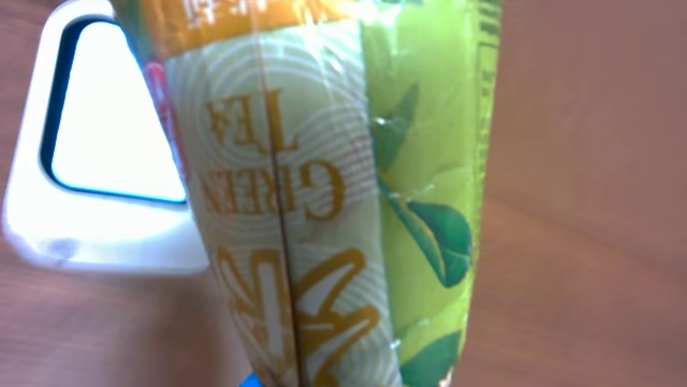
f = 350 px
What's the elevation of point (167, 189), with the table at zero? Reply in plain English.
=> Its height is 2.6 inches.
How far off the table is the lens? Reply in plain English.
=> The camera is at 9.6 inches.
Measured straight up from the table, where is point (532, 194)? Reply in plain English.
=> It's 0.6 inches up.
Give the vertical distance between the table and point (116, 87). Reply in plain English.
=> It's 3.1 inches up.
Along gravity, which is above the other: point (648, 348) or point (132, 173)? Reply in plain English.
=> It's point (132, 173).
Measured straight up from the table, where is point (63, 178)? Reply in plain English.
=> It's 2.6 inches up.
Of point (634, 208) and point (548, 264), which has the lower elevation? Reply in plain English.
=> It's point (548, 264).
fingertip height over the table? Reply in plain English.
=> The tips are 5.9 inches up.
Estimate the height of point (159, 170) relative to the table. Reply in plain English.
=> It's 2.7 inches up.
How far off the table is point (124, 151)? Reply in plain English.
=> Its height is 2.8 inches.
